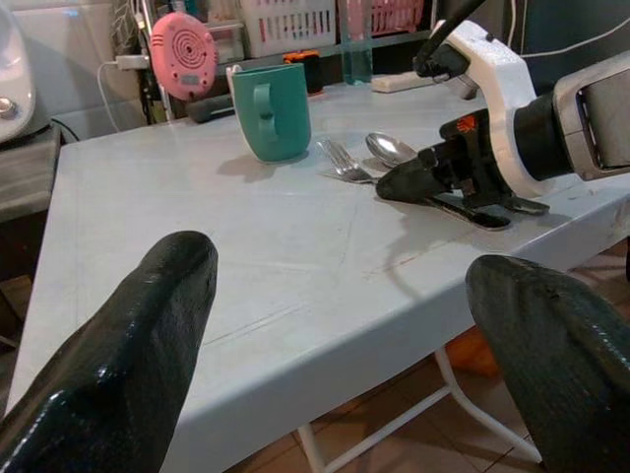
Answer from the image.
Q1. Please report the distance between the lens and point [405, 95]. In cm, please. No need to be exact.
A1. about 75 centimeters

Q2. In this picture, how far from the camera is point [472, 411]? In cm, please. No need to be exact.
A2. about 88 centimeters

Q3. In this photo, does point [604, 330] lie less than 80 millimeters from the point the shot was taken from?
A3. yes

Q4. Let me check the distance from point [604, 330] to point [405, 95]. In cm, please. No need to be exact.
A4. about 75 centimeters

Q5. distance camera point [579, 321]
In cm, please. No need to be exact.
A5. about 7 centimeters

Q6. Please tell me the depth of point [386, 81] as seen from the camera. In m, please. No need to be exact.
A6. about 0.77 meters

